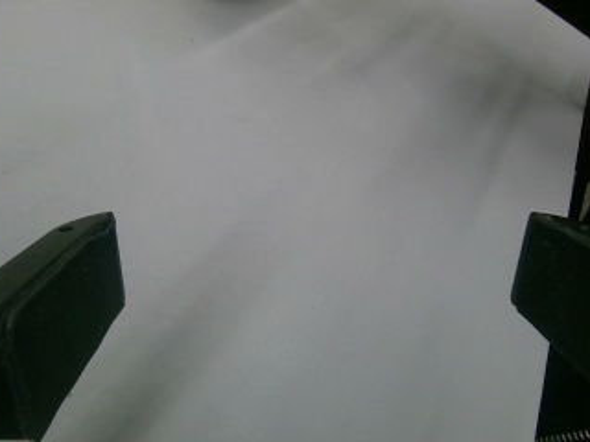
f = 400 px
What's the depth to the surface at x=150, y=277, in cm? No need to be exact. About 15 cm.
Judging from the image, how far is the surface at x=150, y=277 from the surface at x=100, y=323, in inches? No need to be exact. Somewhere around 3 in.
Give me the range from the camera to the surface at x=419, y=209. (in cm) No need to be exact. Depth: 23 cm.
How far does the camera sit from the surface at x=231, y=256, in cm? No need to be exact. It's about 17 cm away.
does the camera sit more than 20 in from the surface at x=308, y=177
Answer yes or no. No.
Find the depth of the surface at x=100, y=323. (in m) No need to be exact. It's 0.08 m away.
